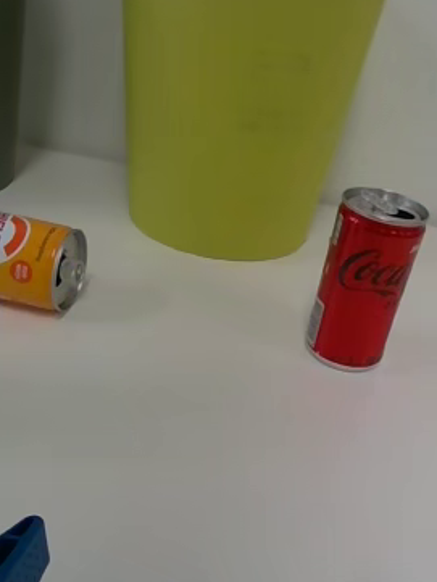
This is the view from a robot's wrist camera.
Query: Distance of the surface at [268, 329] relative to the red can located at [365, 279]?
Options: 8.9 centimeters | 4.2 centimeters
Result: 8.9 centimeters
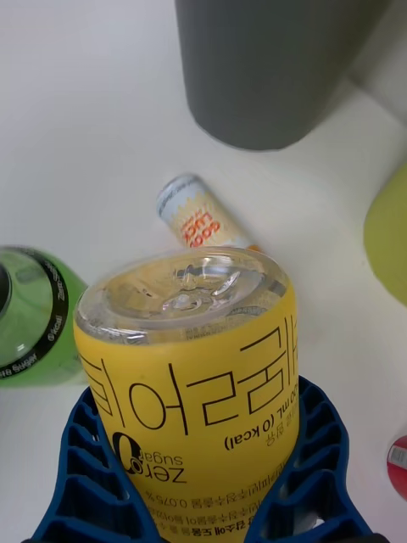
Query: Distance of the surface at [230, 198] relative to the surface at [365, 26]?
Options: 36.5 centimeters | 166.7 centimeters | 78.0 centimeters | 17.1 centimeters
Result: 17.1 centimeters
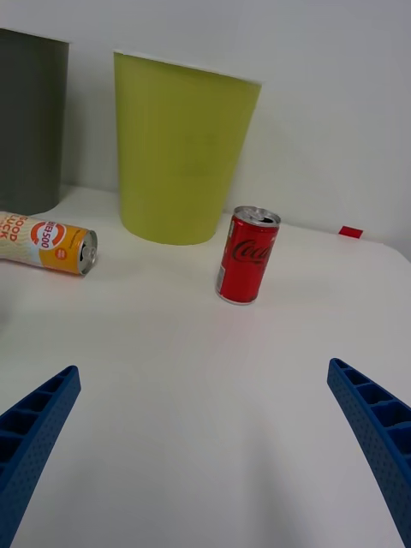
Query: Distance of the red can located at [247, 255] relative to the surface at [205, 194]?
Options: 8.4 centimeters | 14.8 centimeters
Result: 14.8 centimeters
